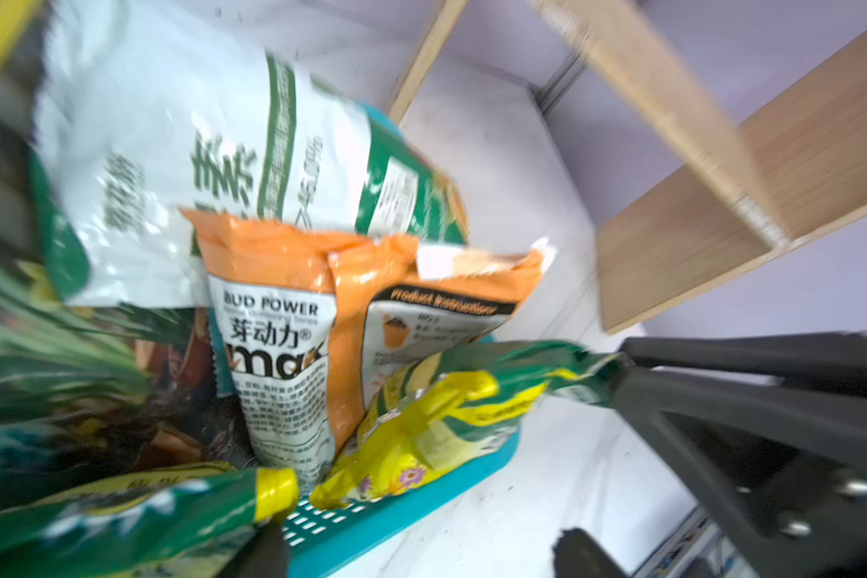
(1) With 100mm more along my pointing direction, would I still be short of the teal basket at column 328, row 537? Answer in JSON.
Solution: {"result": false}
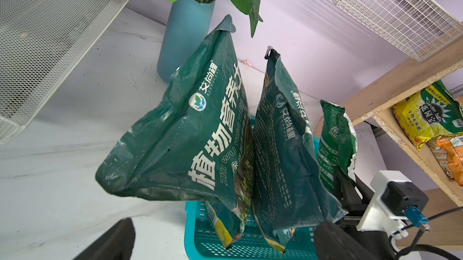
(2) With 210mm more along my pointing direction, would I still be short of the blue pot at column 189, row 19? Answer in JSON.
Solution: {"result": true}
